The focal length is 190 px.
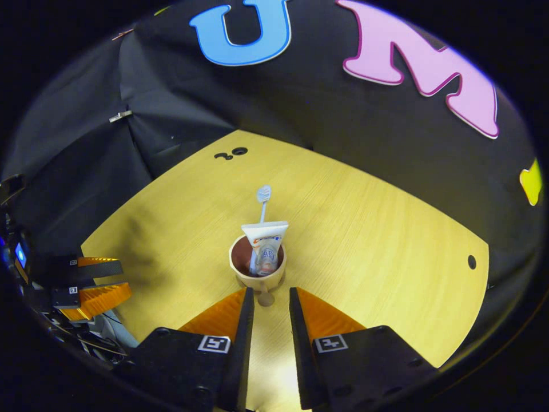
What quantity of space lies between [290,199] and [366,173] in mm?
260

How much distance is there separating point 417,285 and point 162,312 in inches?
20.37

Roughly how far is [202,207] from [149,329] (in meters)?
0.349

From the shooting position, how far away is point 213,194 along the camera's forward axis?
1.492 ft

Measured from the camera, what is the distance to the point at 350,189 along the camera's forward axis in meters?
0.452

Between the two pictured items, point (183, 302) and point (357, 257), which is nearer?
point (183, 302)

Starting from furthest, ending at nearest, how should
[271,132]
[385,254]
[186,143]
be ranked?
[186,143] > [271,132] > [385,254]

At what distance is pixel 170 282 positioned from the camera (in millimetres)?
291

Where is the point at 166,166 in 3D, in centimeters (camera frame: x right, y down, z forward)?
(-55.5, -23.4, 81.1)

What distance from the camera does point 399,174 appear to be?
0.411m

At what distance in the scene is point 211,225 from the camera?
1.273ft

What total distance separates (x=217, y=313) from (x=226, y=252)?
255mm

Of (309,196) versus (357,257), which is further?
(309,196)

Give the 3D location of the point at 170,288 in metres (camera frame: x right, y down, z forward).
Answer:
(-0.202, 0.181, 0.284)

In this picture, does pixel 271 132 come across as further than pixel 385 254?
Yes

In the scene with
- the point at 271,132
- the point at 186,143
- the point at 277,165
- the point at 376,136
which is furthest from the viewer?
the point at 186,143

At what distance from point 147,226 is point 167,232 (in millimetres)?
81

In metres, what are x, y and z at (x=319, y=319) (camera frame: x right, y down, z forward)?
(0.028, 0.078, 0.090)

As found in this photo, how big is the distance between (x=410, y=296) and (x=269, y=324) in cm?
28.5

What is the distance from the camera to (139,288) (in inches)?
10.84

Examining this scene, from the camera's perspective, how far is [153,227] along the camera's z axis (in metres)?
0.390

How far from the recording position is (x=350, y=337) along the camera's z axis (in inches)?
2.36

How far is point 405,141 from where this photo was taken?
0.324 meters
